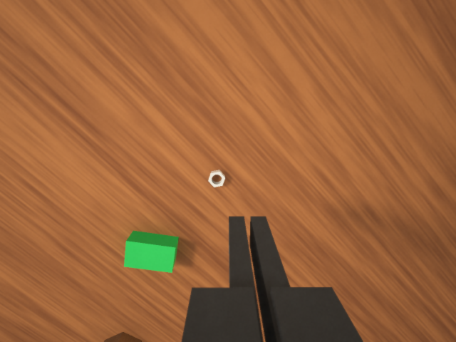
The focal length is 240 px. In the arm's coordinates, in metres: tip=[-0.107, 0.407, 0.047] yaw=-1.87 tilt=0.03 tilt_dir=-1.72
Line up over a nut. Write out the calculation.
Nut: at (215, 183)
Spot straight below the gripper: (234, 177)
Offset right in the image: about -0.017 m
Offset up in the image: about -0.003 m
Image right, in the arm's axes = (cos(yaw), sin(yaw)) = (cos(-1.87), sin(-1.87)) = (-0.295, -0.956)
Image up, in the arm's axes = (-sin(yaw), cos(yaw)) = (0.956, -0.295)
Move = offset right * image right + offset up * image up = -0.017 * (-0.295, -0.956) + (-0.003) * (0.956, -0.295) = (0.002, 0.017) m
Goal = tip + move = (-0.107, 0.407) + (0.002, 0.017) = (-0.105, 0.424) m
Length of the move = sqrt(0.002^2 + 0.017^2) = 0.017 m
Lined up before the move (within 0.02 m)? 0.017 < 0.02, so yes
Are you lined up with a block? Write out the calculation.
Block: at (151, 251)
Spot straight below the gripper: (234, 177)
Offset right in the image: about -0.073 m
Offset up in the image: about -0.061 m
Image right, in the arm's axes = (cos(yaw), sin(yaw)) = (cos(-1.87), sin(-1.87)) = (-0.295, -0.956)
Image up, in the arm's axes = (-sin(yaw), cos(yaw)) = (0.956, -0.295)
Move = offset right * image right + offset up * image up = -0.073 * (-0.295, -0.956) + (-0.061) * (0.956, -0.295) = (-0.037, 0.088) m
Goal = tip + move = (-0.107, 0.407) + (-0.037, 0.088) = (-0.144, 0.495) m
Length of the move = sqrt((-0.037)^2 + 0.088^2) = 0.095 m
Lined up (within 0.02 m)? 0.095 >= 0.02, so no
